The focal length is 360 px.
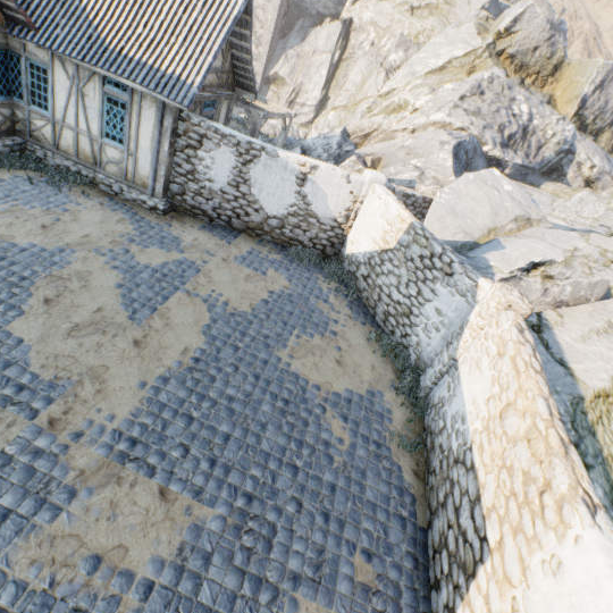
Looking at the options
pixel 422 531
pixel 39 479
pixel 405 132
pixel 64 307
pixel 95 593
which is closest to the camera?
pixel 95 593

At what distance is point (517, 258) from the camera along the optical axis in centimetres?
869

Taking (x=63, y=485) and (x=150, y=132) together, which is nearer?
(x=63, y=485)

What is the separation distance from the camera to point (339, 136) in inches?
769

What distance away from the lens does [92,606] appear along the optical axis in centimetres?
432

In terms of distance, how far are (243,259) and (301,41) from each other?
37.1 m

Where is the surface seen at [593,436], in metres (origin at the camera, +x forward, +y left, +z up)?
(6.24, -4.78, -2.15)

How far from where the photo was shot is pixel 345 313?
34.5ft

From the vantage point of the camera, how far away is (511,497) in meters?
4.89

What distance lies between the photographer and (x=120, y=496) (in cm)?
520

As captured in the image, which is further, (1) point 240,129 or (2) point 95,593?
(1) point 240,129

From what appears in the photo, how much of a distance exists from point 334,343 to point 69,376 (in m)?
5.66

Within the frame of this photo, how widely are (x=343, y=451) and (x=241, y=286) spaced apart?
16.2 feet

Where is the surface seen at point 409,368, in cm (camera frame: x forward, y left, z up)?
(937, -261, -154)

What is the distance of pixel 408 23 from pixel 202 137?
102 feet

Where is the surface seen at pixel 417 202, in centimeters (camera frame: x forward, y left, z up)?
(1231, -380, 360)

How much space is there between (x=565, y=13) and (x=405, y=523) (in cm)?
7678

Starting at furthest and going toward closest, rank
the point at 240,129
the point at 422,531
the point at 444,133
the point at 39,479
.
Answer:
the point at 240,129 > the point at 444,133 > the point at 422,531 > the point at 39,479

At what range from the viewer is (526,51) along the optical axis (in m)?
23.5

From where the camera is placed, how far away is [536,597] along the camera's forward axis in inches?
157

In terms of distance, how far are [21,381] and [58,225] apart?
4930 millimetres

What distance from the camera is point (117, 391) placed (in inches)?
250

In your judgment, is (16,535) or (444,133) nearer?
(16,535)
